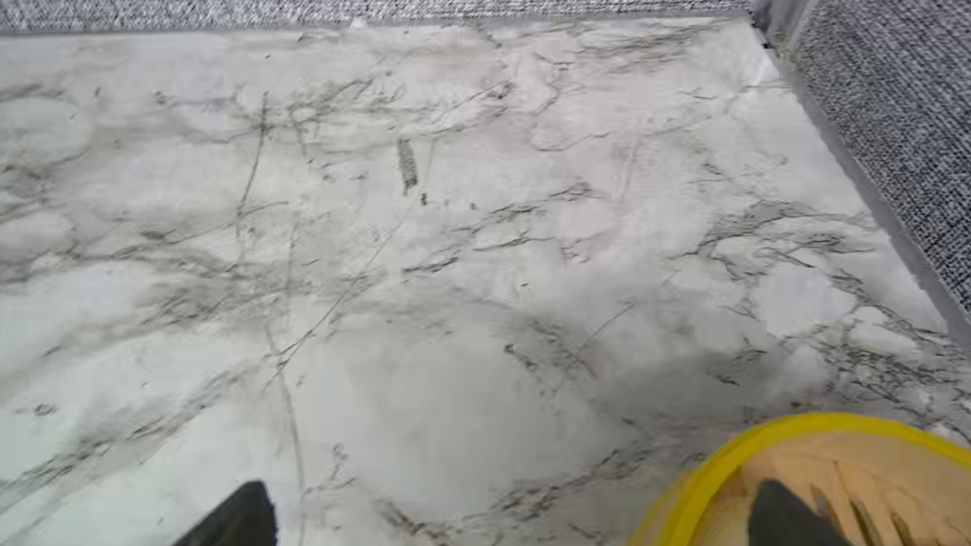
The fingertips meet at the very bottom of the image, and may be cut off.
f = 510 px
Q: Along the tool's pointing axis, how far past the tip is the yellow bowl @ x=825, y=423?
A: 6.4 centimetres
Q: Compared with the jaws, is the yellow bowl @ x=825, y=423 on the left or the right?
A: Right
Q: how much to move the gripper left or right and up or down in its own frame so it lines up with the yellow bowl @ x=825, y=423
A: 10.8 centimetres right and 4.8 centimetres down
